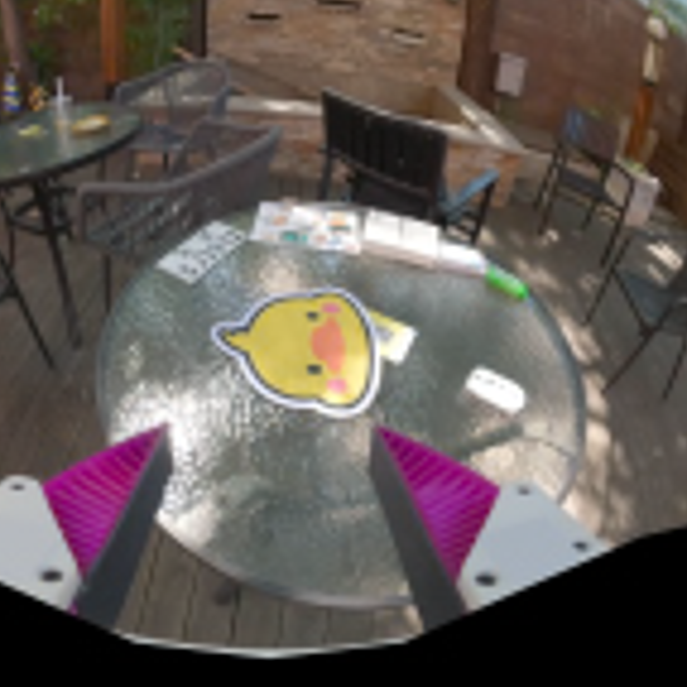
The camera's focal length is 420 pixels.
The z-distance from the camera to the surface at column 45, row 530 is 7.3 cm.
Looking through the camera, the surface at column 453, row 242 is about 86.3 cm away.
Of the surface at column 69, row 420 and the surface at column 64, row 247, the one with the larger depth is the surface at column 64, row 247.
